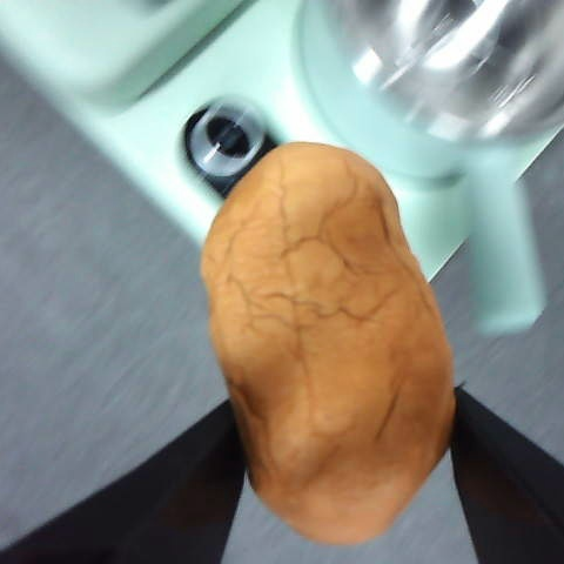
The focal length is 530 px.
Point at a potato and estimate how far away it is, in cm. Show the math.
Pixel: (330, 343)
Edges: (277, 150), (382, 531)
Apparent span = √((382 − 277)² + (531 − 150)²) = 395 px
Physical span ≈ 8.3 cm
Distance from the camera = focal length × physical span / apparent span = 530 × 8.3 / 395 = 11.1 cm
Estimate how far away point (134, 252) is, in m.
0.33
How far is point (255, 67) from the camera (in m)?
0.30
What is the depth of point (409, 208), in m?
0.32
